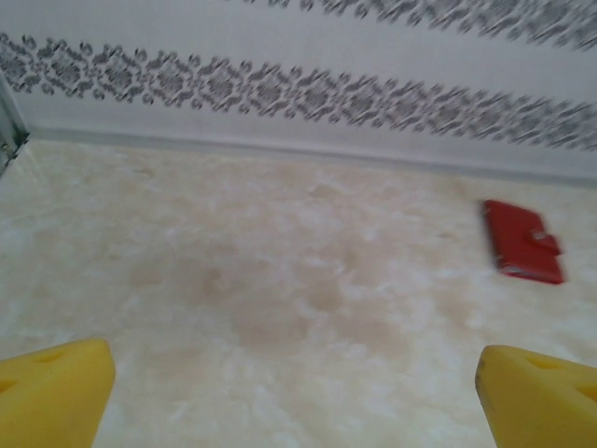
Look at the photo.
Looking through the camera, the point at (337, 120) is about 19 inches away.
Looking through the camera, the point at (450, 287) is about 15 inches away.
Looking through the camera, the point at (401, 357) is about 13 inches away.
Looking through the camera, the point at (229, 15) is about 15 inches away.
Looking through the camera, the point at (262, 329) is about 13 inches away.
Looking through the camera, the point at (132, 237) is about 15 inches away.
